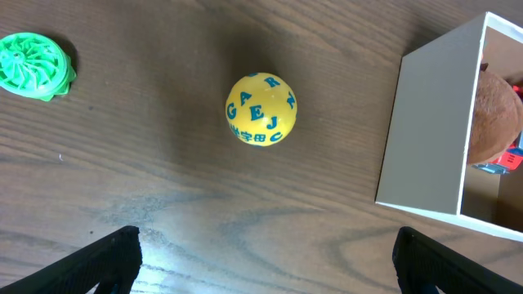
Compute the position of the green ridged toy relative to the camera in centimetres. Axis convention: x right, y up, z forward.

(-18.1, 6.0, 21.0)

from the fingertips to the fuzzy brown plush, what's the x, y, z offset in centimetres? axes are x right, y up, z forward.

(23.4, 7.5, 16.5)

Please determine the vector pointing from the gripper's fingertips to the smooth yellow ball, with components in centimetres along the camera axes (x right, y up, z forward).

(-0.1, 6.7, 12.0)

